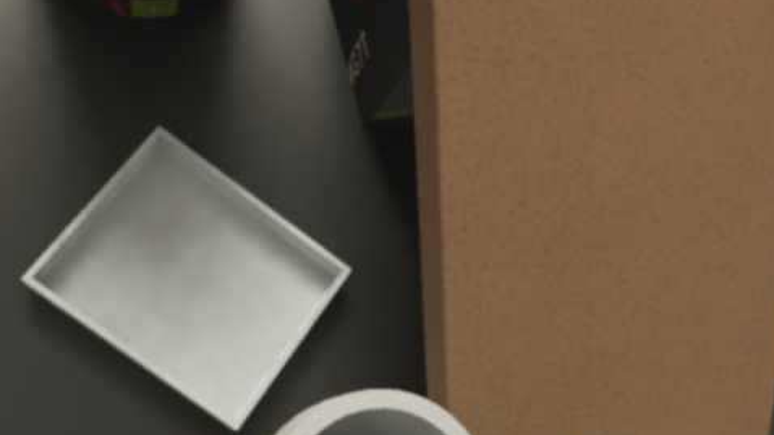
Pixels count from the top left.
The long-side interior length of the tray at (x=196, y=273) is 6.7 cm.
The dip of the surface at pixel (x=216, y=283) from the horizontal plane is 0 degrees.
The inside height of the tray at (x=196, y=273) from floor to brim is 1.0 cm.
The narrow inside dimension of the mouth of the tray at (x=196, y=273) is 5.4 cm.
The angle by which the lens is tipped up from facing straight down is 23 degrees.
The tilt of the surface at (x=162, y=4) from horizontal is 90 degrees.
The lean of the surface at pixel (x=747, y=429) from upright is 57 degrees.
